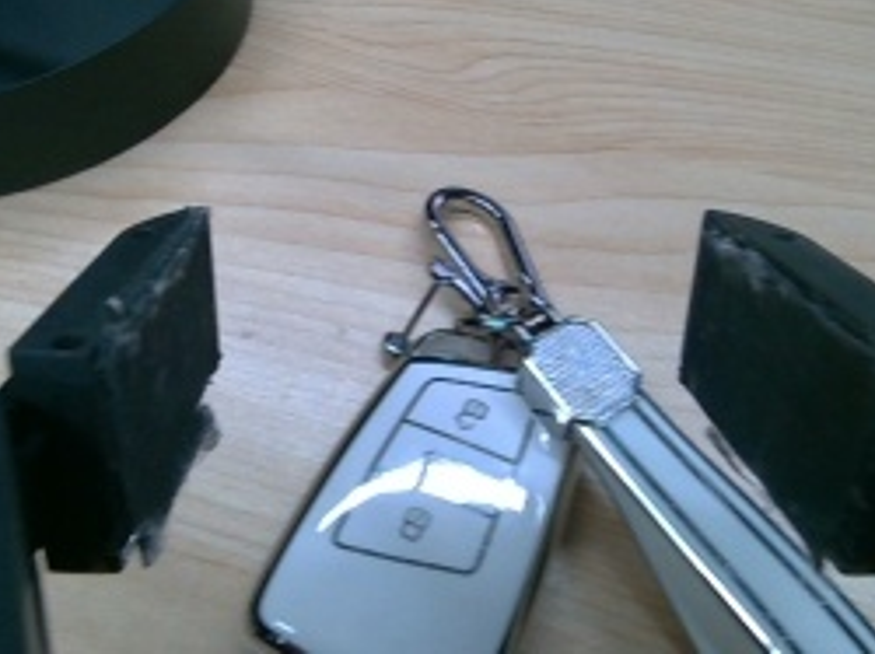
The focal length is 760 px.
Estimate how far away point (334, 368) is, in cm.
15.6
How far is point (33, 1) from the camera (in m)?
0.228
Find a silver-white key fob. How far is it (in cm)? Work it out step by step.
Location: (404, 575)
Edges: (324, 486), (540, 558)
Apparent span = √((540 - 324)² + (558 - 486)²) = 228 px
Physical span ≈ 3.6 cm
Distance from the camera = focal length · physical span / apparent span = 760 · 3.6 / 228 = 12.0 cm
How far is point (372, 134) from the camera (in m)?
0.198
